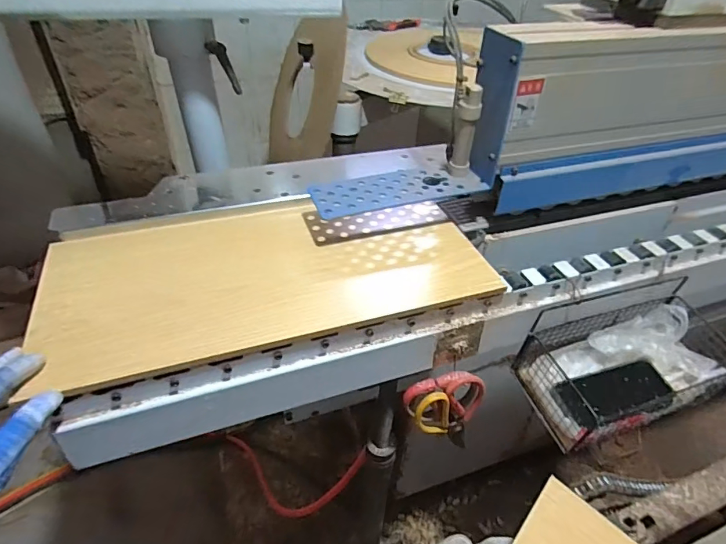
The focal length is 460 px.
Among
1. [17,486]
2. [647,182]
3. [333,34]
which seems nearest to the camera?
[647,182]

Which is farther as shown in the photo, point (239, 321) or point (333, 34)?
point (333, 34)

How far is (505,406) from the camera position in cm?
114.7

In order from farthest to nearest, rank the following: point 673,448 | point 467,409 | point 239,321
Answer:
1. point 673,448
2. point 467,409
3. point 239,321

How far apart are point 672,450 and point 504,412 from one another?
64.9 centimetres

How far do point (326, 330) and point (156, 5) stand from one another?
46.7 cm

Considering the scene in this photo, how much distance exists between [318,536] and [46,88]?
178.5cm

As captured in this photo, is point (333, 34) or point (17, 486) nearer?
point (333, 34)

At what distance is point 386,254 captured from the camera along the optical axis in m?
0.594

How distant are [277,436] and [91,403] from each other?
3.264ft

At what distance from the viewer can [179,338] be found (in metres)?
0.476

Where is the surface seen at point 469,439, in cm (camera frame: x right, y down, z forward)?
(26.6, 41.7, 113.9)

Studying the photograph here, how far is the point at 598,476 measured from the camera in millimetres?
613

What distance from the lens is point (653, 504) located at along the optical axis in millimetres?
655

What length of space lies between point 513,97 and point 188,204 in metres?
0.438

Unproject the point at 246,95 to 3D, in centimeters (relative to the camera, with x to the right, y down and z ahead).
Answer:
(-51.0, -77.6, 204.1)

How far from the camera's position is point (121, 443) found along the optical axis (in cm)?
46.2

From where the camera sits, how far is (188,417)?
0.473 meters

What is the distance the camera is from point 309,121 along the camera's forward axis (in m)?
1.159

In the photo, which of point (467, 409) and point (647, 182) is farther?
point (647, 182)

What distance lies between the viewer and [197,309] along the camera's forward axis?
494 millimetres

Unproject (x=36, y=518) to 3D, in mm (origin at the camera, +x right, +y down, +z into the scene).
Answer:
(-799, 604, 1155)

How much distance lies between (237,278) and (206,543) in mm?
931
